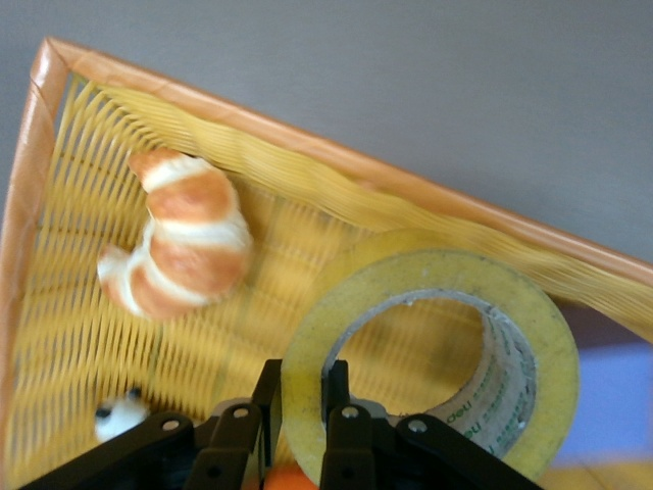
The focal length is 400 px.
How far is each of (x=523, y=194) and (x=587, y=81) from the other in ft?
0.242

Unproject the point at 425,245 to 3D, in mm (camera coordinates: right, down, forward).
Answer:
(33, -1, 137)

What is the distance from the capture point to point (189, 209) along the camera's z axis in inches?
8.14

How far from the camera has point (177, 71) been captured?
0.780 ft

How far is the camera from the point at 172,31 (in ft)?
0.764

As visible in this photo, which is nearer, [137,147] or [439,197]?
[439,197]

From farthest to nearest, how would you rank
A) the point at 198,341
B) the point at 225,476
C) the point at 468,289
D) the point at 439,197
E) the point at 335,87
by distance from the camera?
1. the point at 198,341
2. the point at 335,87
3. the point at 439,197
4. the point at 468,289
5. the point at 225,476

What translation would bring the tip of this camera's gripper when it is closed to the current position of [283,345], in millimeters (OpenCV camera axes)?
(-21, 3, 105)

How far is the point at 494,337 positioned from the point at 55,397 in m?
0.270

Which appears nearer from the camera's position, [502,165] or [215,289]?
[215,289]

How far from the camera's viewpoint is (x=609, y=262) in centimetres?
19.3

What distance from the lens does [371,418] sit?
0.118 m

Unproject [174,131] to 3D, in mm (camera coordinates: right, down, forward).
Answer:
(-86, -66, 219)

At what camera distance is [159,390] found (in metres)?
0.279

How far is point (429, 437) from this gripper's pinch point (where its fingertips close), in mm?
71

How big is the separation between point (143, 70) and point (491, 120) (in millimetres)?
194

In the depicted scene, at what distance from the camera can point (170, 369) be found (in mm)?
276

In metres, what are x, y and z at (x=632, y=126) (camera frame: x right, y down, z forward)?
(0.183, -0.075, 0.238)

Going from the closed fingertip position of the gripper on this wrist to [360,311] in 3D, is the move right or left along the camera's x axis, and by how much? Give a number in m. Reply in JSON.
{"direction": "right", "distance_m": 0.021}

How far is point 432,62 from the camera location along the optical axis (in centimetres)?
23.3

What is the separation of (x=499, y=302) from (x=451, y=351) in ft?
0.477

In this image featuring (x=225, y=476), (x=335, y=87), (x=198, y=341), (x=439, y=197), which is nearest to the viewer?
(x=225, y=476)

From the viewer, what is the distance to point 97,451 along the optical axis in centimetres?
9.8

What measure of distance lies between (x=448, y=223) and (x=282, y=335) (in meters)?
0.134

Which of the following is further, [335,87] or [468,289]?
[335,87]

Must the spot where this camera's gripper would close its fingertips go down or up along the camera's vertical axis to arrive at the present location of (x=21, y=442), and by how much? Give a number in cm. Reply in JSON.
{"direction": "down", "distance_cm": 5.7}

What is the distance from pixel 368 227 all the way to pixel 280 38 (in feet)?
0.407
